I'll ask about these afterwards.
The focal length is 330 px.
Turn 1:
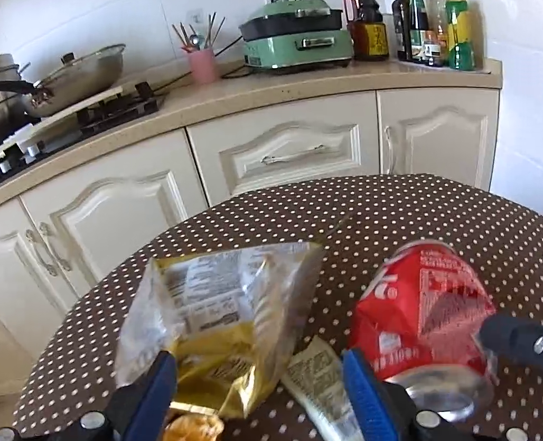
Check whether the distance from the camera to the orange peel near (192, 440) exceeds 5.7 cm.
Yes

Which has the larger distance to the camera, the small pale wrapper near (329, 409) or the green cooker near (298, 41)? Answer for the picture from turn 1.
green cooker

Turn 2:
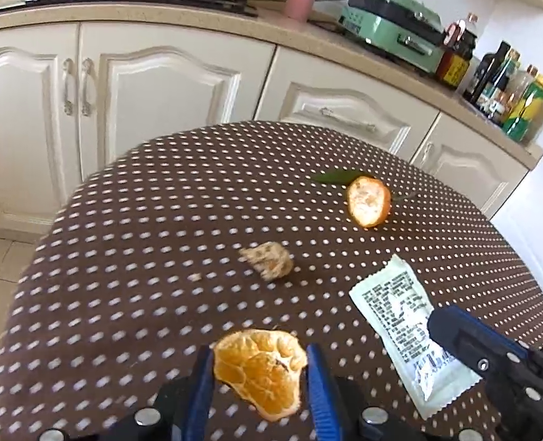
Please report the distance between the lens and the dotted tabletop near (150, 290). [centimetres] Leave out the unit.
16.8

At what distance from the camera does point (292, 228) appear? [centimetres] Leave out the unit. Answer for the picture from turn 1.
31.1

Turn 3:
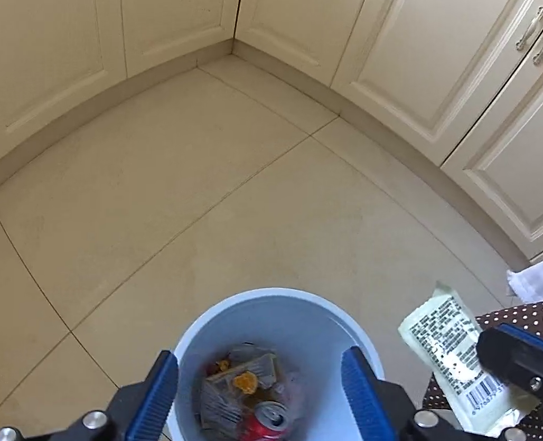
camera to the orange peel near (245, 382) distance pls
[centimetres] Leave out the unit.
44.3

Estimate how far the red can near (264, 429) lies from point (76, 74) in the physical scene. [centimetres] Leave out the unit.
85.8

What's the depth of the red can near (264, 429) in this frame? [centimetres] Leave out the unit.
41.9

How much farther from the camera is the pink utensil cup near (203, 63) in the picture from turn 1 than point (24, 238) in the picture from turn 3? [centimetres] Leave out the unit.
31.0

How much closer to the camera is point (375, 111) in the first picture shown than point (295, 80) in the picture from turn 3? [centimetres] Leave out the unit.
33.8

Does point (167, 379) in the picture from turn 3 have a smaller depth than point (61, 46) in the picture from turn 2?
Yes

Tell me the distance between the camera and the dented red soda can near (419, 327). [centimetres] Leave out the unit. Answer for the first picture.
14.9

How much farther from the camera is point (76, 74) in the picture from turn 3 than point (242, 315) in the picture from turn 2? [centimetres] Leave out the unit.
46.4

